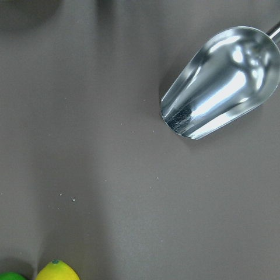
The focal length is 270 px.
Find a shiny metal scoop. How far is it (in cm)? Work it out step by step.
Location: (223, 81)
Opposite edges: (215, 34), (256, 107)
Apparent size = sqrt((256 - 215)**2 + (107 - 34)**2) = 84 px
Actual size ~ 10.1 cm
Depth = focal length * actual size / apparent size = 270 * 10.1 / 84 = 32.5 cm
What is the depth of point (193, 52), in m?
0.349
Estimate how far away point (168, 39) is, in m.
0.350
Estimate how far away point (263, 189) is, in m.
0.355
